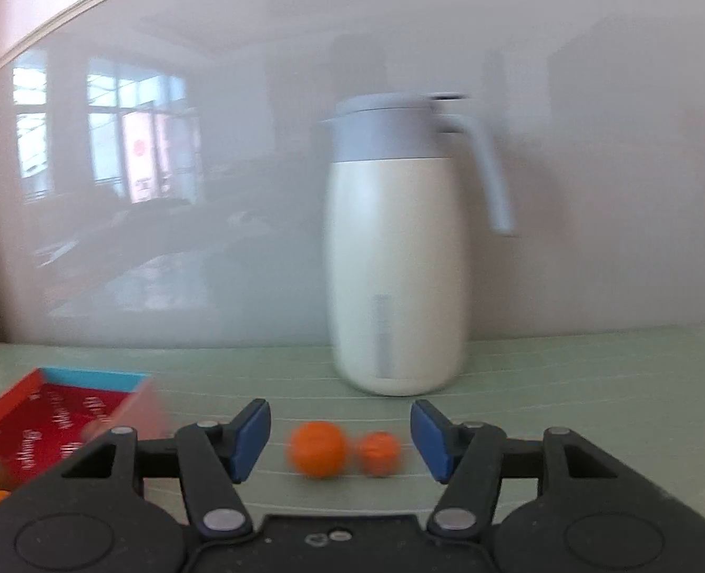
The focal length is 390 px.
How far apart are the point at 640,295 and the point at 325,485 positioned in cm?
44.9

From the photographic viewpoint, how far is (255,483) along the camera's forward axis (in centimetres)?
25.3

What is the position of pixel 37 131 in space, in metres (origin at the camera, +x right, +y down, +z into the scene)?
(-0.494, -0.261, 0.439)

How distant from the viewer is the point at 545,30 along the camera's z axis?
0.341 meters

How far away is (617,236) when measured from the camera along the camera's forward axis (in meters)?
0.400

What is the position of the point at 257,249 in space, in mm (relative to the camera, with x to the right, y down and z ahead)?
(-113, -45, 459)

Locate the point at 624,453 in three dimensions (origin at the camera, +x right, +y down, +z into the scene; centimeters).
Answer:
(21.5, 12.5, 23.2)

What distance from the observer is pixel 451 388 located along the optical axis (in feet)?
1.156

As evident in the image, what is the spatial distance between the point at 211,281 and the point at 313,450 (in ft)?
1.002

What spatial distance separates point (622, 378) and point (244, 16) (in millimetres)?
577

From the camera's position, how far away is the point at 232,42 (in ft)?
1.268

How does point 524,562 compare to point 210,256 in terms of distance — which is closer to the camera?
point 524,562

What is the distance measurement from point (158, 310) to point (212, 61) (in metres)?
0.336

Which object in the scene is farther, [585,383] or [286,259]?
[286,259]

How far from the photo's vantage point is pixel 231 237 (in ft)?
1.502

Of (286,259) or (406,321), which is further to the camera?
(286,259)

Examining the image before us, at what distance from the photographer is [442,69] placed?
1.229ft

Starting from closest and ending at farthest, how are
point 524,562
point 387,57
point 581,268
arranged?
point 524,562 < point 387,57 < point 581,268

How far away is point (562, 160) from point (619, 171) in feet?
0.268

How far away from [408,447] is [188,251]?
356mm

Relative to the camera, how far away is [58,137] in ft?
1.443

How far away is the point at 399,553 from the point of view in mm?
48

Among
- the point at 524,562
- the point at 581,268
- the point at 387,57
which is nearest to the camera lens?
the point at 524,562
